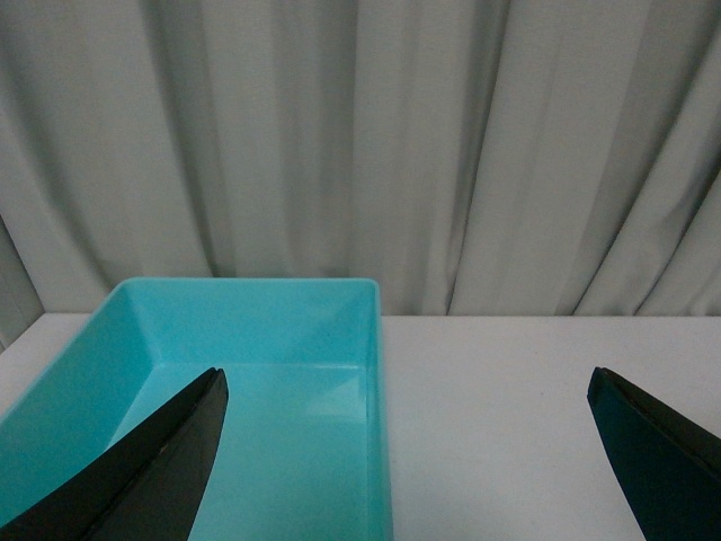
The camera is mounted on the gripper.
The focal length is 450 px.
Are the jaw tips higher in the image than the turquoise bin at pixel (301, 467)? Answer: yes
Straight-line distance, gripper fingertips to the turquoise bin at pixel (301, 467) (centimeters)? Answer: 30.6 cm
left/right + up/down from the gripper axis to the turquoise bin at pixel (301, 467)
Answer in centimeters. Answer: left by 5.7 cm; down by 25.1 cm
